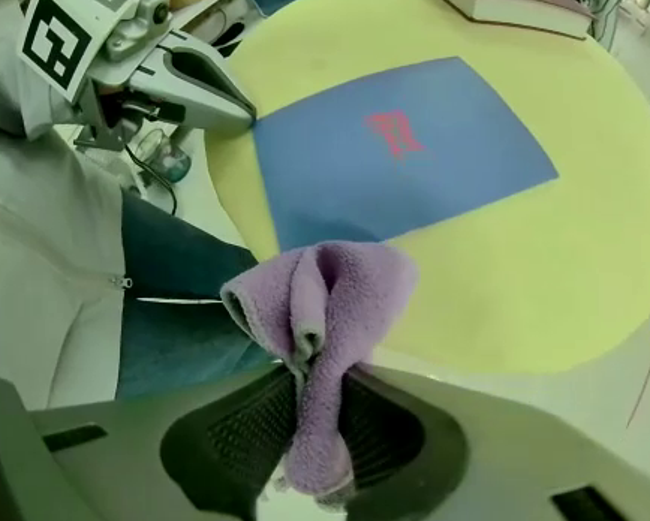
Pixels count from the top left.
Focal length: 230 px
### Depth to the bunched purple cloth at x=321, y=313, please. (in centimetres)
10.2 cm

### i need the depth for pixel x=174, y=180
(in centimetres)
114.4 cm

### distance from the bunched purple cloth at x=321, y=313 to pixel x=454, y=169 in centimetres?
13.2 cm

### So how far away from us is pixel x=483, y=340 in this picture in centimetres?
11.7 cm

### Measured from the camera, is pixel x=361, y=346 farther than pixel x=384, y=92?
No

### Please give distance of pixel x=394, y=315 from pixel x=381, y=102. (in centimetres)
16.8 cm

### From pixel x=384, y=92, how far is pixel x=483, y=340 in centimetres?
20.4 cm

